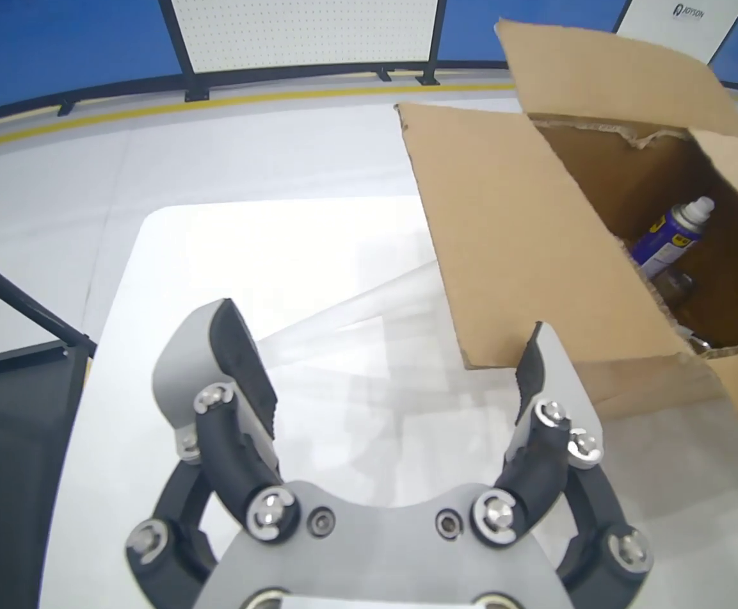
Q: Depth estimate for the blue spray can at (671,235), please. Use meters. Digits only.
A: 0.30
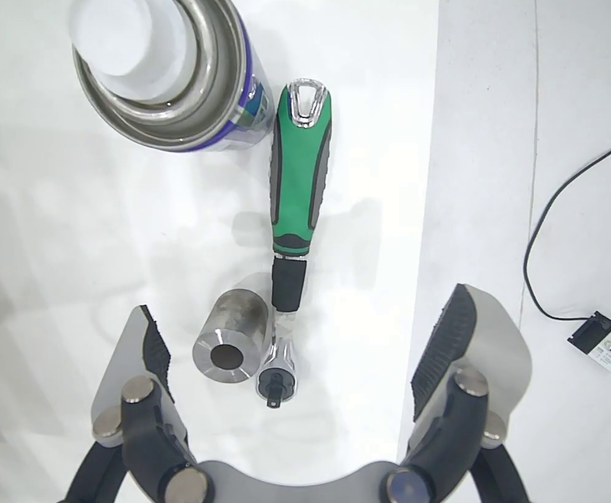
Q: Depth estimate for the point at (420,156), please. Use meters. Digits only.
A: 0.18
